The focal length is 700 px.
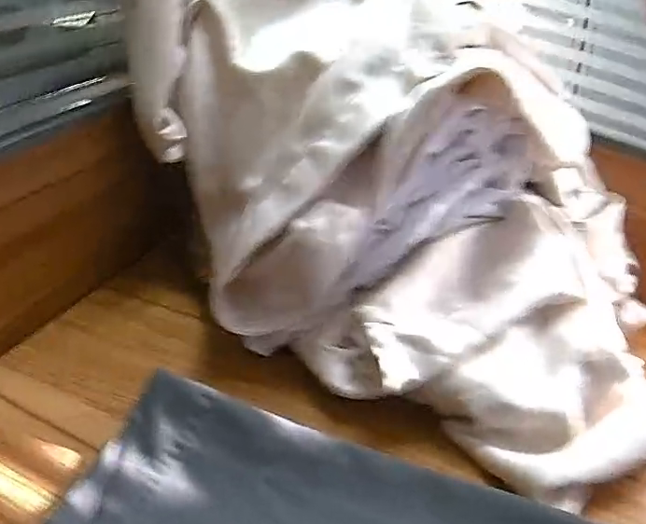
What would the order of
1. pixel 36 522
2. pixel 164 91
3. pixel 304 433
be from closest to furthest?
pixel 36 522 → pixel 304 433 → pixel 164 91

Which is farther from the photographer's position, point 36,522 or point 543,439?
point 543,439

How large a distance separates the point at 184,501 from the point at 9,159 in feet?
0.695

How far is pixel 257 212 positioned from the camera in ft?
1.293

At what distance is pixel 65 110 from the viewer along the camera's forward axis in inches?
16.09

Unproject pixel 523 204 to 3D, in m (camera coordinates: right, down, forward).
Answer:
(0.137, -0.042, 0.466)

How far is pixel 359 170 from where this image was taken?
393 millimetres

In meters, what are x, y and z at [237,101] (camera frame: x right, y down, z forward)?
(-0.051, -0.103, 0.440)

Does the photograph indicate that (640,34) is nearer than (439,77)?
No

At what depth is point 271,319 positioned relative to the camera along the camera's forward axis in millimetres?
398

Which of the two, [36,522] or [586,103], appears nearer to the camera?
[36,522]

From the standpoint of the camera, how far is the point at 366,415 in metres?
0.403

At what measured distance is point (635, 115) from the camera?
562mm

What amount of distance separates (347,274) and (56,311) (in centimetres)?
19.4

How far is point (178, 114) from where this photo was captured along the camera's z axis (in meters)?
0.457

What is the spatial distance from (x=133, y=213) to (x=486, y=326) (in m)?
0.264

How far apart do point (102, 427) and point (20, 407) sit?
0.049 m

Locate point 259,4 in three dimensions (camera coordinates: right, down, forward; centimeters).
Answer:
(-3.7, -18.6, 48.5)

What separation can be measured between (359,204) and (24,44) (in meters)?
0.207

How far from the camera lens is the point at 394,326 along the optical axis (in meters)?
0.388

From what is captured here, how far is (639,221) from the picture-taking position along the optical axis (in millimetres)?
589

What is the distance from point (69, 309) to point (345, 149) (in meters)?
0.215

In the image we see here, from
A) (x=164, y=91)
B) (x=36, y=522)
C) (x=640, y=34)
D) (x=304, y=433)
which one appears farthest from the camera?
(x=640, y=34)
